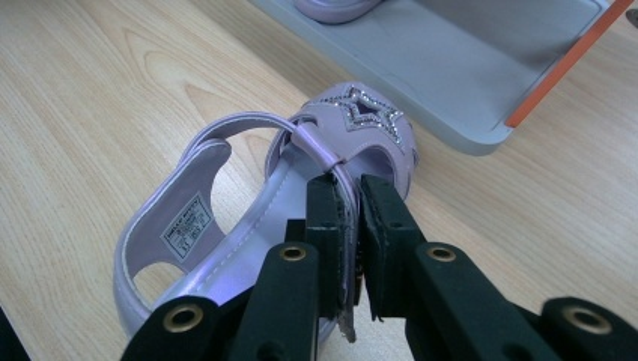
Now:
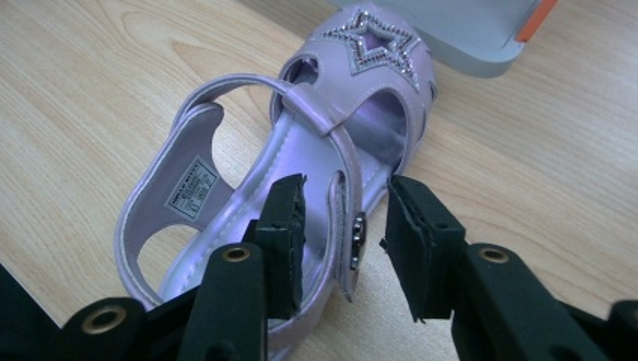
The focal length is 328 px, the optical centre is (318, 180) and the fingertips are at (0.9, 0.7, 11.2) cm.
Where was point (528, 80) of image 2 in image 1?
[514, 163]
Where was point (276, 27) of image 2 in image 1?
[283, 82]
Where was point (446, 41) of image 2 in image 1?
[439, 117]
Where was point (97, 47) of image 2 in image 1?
[116, 80]
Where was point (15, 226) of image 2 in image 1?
[7, 244]
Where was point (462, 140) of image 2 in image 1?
[442, 215]
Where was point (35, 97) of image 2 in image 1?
[51, 121]
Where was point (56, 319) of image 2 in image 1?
[25, 344]
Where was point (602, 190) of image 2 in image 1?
[569, 282]
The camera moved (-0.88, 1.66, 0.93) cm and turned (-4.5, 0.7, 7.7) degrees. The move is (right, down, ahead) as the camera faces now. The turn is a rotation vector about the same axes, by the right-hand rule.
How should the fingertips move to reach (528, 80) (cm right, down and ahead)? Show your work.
Match in image 1: (514, 163)
Lens distortion: small
With the camera's turn undone = (514, 163) rotated by (4.5, -0.7, -7.7) degrees = (505, 111)
Shift in y = 111 − 80 = 31 px
Pixels from centre = 111 − 180 = -69 px
Depth = (focal length × move down − pixels from centre × move ahead) ÷ shift = (328 × 1.66 − (-69) × 0.93) ÷ 31 = (544.48 − (-64.17)) ÷ 31 = 608.65 ÷ 31 = 19.6 cm
Right of the camera ≈ 12.7 cm
Down from the camera ≈ -6.0 cm
From the fingertips = (right, down, depth) − fingertips = (12.7, -6.0, 19.6) − (0.9, 0.7, 11.2) = (11.8, -6.7, 8.4) cm
If I closed now, would that point be between the fingertips? no
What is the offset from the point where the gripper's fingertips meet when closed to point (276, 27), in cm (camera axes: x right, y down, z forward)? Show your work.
Match in image 1: (283, 82)
Lens distortion: small
With the camera's turn undone = (283, 82) rotated by (4.5, -0.7, -7.7) degrees = (263, 59)
Shift in y = 59 − 27 = 32 px
Pixels from centre = 59 − 180 = -121 px
Depth = (focal length × move down − pixels from centre × move ahead) ÷ shift = (328 × 1.66 − (-121) × 0.93) ÷ 32 = (544.48 − (-112.53)) ÷ 32 = 657.01 ÷ 32 = 20.5 cm
Right of the camera = (x − centre x) × depth ÷ focal length = (276 − 318) × 20.5 ÷ 328 = -2.6 cm
Down from the camera = (y − centre y) × depth ÷ focal length = (27 − 180) × 20.5 ÷ 328 = -9.6 cm
From the fingertips = (right, down, depth) − fingertips = (-2.6, -9.6, 20.5) − (0.9, 0.7, 11.2) = (-3.5, -10.3, 9.3) cm
If I closed now, would that point be between the fingertips? no
